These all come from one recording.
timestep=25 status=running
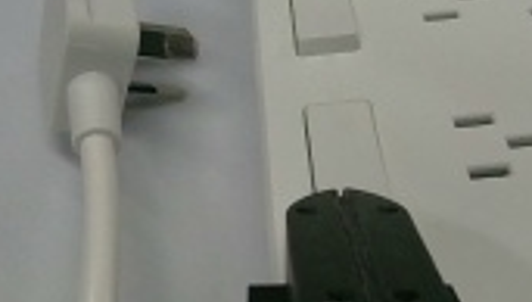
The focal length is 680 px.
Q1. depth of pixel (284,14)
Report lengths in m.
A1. 0.161 m

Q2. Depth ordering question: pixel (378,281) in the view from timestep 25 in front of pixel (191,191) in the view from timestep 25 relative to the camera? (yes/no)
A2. Yes

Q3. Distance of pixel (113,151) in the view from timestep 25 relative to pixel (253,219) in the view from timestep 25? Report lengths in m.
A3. 0.035 m

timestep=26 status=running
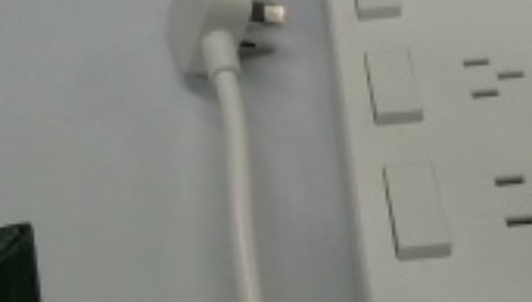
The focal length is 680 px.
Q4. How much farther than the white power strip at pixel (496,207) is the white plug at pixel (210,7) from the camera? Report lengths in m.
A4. 0.046 m

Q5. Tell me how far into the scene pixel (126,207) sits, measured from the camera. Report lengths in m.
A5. 0.220 m

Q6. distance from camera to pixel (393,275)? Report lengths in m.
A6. 0.170 m

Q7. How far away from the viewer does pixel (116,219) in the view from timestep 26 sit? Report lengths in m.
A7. 0.217 m

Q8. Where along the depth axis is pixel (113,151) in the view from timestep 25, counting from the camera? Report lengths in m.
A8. 0.144 m

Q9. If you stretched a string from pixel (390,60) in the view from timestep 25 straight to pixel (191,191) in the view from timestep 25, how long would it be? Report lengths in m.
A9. 0.055 m

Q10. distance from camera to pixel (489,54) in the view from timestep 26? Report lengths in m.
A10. 0.210 m

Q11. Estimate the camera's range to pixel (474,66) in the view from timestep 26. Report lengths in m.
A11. 0.208 m

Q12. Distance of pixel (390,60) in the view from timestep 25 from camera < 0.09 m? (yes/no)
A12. No

